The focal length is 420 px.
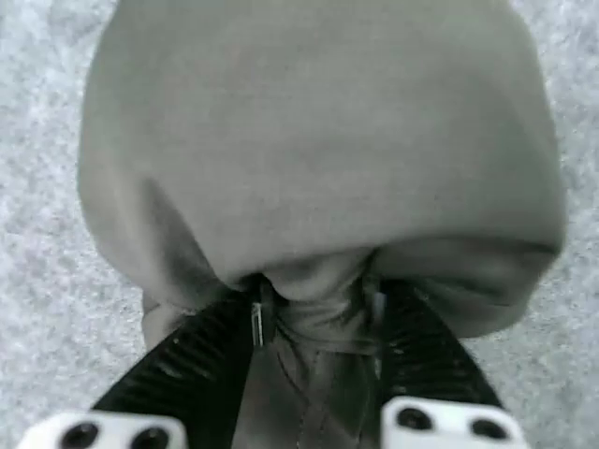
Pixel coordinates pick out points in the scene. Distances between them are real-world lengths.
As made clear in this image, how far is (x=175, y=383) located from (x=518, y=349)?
0.10m

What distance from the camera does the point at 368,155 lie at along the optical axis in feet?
0.32

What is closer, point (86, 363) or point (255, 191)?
point (255, 191)

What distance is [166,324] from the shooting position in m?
0.12

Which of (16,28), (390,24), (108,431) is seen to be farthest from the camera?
(16,28)

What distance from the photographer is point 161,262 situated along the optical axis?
0.11m

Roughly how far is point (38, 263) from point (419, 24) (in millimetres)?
131

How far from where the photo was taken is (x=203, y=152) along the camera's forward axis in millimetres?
102

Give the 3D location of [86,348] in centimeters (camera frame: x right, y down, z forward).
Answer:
(-6.8, 4.3, 14.3)

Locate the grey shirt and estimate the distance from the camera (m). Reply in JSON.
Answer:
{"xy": [318, 140], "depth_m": 0.099}

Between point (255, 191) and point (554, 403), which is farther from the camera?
point (554, 403)

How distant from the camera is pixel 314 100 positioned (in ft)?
0.32

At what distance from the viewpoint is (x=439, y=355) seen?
0.09 metres

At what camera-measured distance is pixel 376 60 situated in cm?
9.6

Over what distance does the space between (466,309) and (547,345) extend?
0.03 m

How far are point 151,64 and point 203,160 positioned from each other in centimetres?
2.5

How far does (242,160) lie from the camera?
101mm

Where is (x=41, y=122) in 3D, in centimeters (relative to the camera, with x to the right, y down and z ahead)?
(-7.5, -2.9, 12.9)
